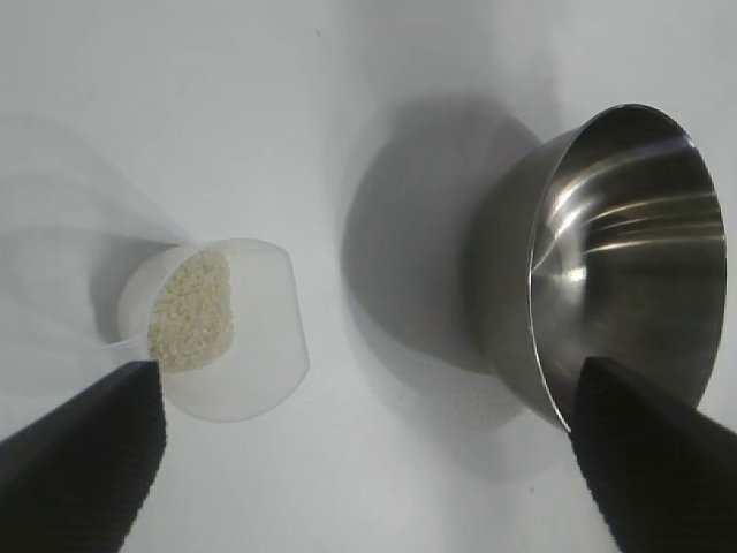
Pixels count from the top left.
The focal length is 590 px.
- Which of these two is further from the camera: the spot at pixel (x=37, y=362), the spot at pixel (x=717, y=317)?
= spot at pixel (x=717, y=317)
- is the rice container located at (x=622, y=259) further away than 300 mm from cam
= Yep.
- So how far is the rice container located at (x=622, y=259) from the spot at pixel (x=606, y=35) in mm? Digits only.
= 201
